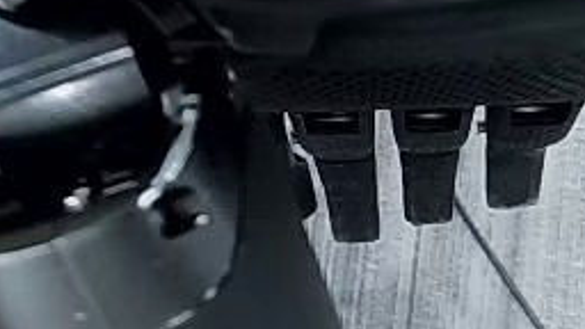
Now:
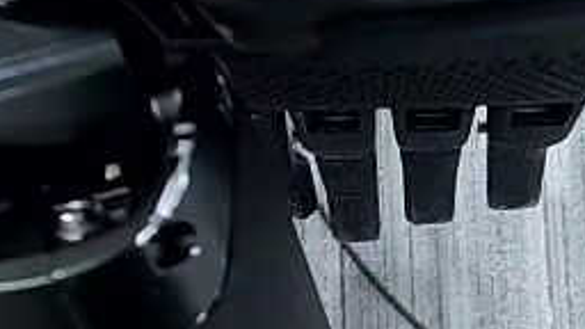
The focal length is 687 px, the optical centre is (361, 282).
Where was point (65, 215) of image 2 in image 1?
on the gripper
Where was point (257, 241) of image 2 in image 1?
on the gripper
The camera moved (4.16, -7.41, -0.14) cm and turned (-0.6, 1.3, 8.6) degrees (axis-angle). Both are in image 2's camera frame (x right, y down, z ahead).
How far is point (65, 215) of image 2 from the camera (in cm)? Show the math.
In image 1: it moves with the camera, so can't triangulate
Depth by eye ≈ 6.1 cm
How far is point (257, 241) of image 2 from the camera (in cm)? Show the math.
In image 1: it moves with the camera, so can't triangulate
Depth by eye ≈ 6.6 cm
